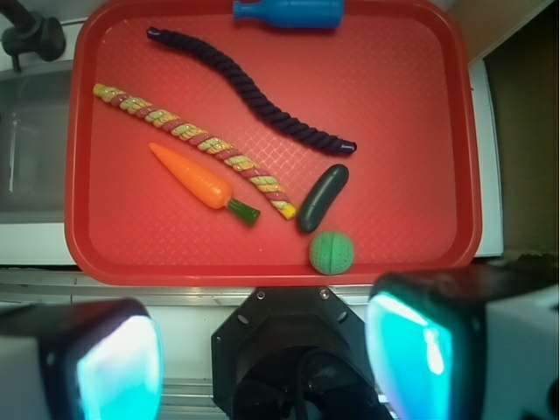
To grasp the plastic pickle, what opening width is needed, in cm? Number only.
2.2
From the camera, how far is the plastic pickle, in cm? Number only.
26.3
